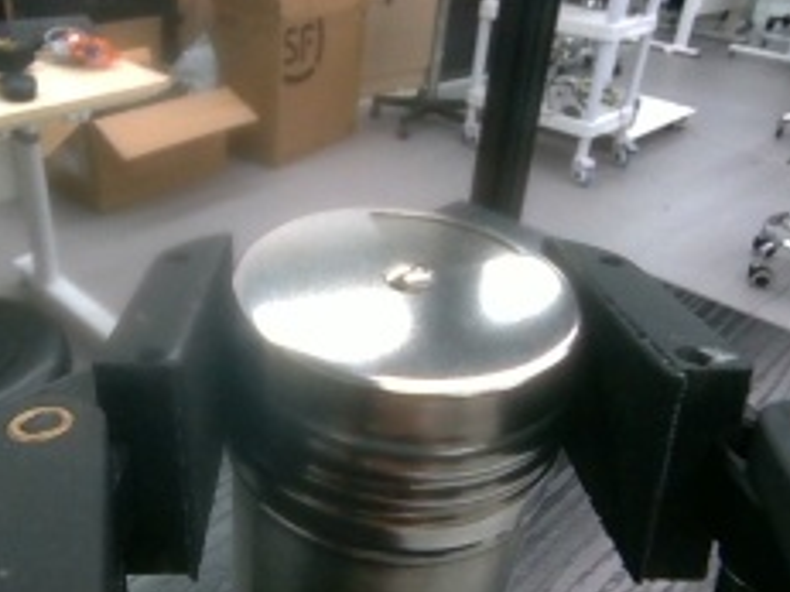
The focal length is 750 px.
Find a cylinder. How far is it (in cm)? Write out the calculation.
Position in the image: (408, 316)
Endpoints: (233, 443), (551, 450)
Span in pixels = √((551 - 233)² + (450 - 443)²) = 318 px
True span ≈ 3.3 cm
Distance = focal length × true span / span in pixels = 750 × 3.3 / 318 = 7.8 cm
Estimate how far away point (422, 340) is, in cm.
7.1
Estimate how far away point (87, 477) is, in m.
0.061
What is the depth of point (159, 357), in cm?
7.0
